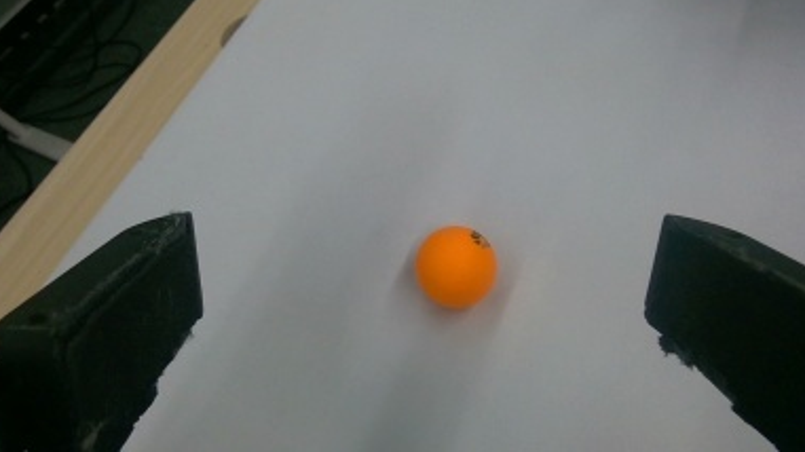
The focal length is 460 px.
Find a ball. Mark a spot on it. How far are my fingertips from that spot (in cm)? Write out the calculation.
Where the fingertips would meet: at (421, 229), depth ~ 11.4 cm
Ball: at (455, 267), depth ~ 21.6 cm
Ahead = object depth - fingertip depth = 21.6 - 11.4 = 10.2 cm
Right of the fingertips ~ 2.5 cm
Down from the fingertips ~ 2.5 cm
Total distance = sqrt(ahead**2 + right**2 + down**2) = sqrt(10.2**2 + 2.5**2 + 2.5**2) = 10.8 cm
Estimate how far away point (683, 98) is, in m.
0.275
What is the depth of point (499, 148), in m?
0.285
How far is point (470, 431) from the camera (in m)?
0.217
